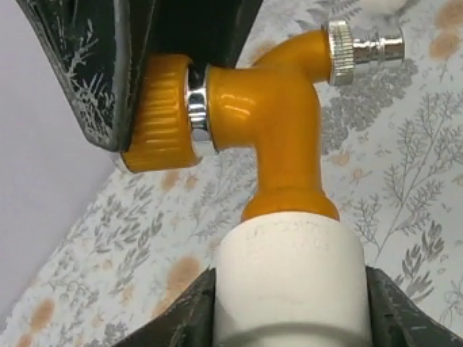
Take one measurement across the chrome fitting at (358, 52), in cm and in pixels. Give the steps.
Physical size ≈ 2.6 cm
Opposite edges: (331, 52), (404, 52)
Apparent size = 404 - 331 = 73 px
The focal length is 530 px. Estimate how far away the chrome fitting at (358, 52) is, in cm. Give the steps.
Depth = focal length * physical size / apparent size = 530 * 2.6 / 73 = 18.9 cm
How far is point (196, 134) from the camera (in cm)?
16.8
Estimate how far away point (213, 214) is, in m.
0.547
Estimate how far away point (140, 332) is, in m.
0.100
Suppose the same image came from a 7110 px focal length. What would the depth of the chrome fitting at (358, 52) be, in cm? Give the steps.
Depth = focal length * physical size / apparent size = 7110 * 2.6 / 73 = 253.2 cm
